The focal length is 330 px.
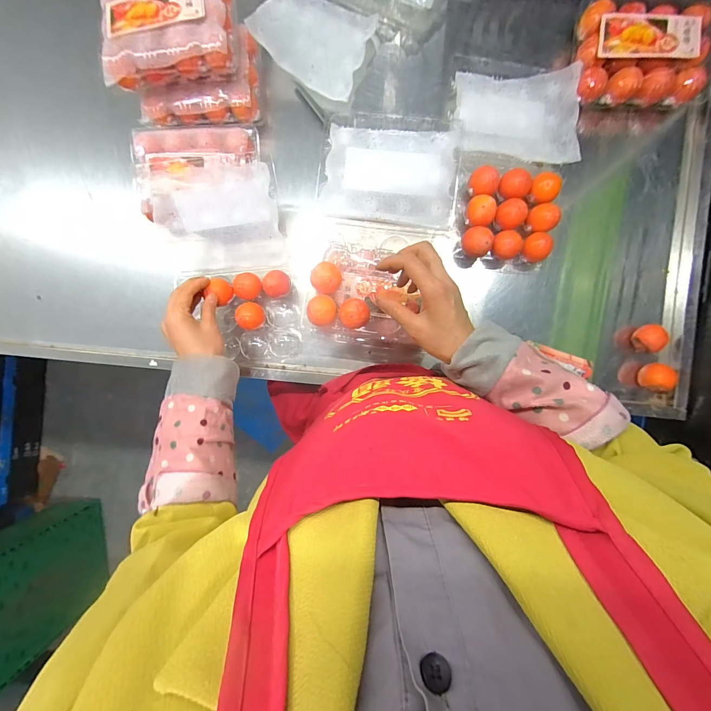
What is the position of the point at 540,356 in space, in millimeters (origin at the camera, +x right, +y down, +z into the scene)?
(212, 2, 382)

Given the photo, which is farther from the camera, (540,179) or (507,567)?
(540,179)

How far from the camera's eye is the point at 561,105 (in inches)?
20.13

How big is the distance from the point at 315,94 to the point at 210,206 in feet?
0.850

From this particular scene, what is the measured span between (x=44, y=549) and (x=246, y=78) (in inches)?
59.94

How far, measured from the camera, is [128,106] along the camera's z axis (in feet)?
1.843

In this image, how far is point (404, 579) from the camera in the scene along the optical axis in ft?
0.498

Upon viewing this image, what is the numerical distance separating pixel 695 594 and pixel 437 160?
503mm

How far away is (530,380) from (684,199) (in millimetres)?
488

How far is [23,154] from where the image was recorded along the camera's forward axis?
584 millimetres

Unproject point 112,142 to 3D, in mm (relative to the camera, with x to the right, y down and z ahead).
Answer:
(-415, -364, 572)

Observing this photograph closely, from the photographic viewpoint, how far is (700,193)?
20.37 inches

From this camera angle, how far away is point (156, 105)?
0.519 m

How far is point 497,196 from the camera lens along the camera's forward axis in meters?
0.536

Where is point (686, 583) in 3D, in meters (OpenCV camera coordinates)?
(0.144, 0.099, 0.145)

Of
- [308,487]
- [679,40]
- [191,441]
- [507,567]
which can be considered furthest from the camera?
[679,40]

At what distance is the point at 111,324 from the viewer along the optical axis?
58.2cm

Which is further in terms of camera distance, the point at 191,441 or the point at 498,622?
the point at 191,441

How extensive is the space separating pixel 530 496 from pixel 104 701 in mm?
218

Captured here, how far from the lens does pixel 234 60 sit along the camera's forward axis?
47.9 centimetres

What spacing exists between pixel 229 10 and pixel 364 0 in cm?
23.1

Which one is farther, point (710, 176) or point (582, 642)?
point (710, 176)

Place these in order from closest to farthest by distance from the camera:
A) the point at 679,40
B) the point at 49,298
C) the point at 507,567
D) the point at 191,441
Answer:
the point at 507,567, the point at 191,441, the point at 679,40, the point at 49,298
